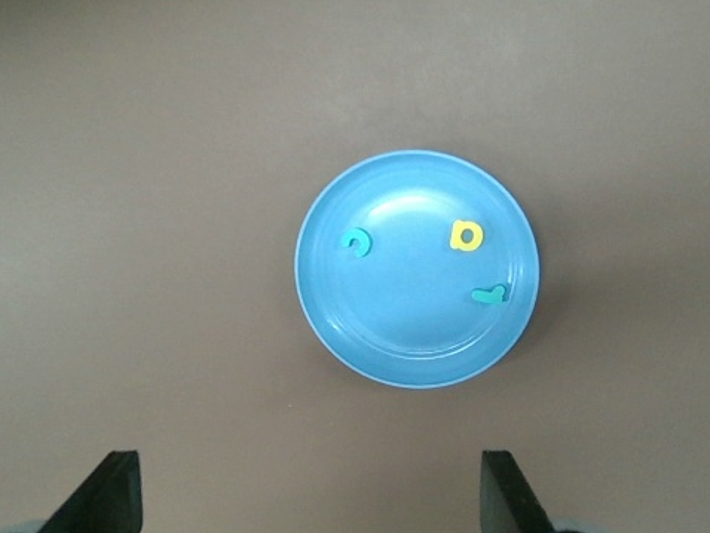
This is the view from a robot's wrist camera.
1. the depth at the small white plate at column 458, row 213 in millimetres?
Not visible.
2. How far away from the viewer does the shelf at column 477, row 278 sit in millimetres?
Not in this picture.
